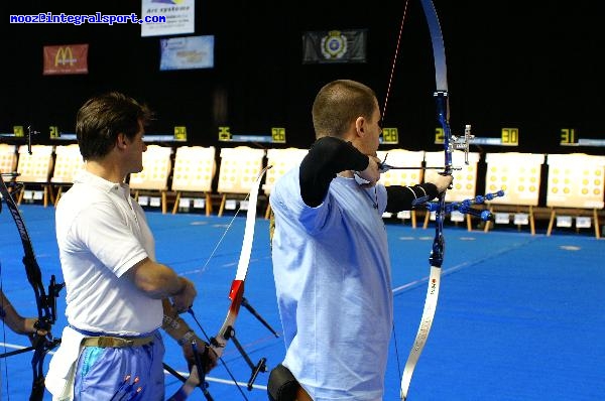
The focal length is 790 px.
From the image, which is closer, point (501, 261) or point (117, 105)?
point (117, 105)

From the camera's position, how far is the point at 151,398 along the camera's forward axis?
193 centimetres

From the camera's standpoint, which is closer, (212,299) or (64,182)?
(212,299)

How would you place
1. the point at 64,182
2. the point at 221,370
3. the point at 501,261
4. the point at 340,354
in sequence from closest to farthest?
the point at 340,354 → the point at 221,370 → the point at 501,261 → the point at 64,182

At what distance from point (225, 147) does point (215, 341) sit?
11575 mm

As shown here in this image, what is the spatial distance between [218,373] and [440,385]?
3.55 feet

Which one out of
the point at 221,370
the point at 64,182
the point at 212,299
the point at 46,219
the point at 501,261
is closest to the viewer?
the point at 221,370

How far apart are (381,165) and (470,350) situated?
2.78 metres

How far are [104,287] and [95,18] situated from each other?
45.1 ft

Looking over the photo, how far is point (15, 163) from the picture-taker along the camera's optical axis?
15594 mm

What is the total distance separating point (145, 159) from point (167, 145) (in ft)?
1.57

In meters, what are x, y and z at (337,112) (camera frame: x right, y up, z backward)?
(0.08, 0.20, -1.79)

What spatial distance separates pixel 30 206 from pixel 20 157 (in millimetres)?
1692

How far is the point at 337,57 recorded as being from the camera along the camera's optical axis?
12109mm

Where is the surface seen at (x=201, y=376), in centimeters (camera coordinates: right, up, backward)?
(-27, -47, -211)

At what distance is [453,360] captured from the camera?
416cm

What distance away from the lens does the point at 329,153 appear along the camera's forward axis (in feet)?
5.15

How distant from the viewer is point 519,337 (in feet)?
15.4

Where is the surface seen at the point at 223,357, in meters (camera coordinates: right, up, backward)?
(-0.41, -0.82, -4.14)

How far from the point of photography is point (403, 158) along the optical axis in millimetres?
11688

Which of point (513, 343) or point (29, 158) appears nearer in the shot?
point (513, 343)

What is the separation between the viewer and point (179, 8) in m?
13.5

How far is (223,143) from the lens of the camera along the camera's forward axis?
1364 cm
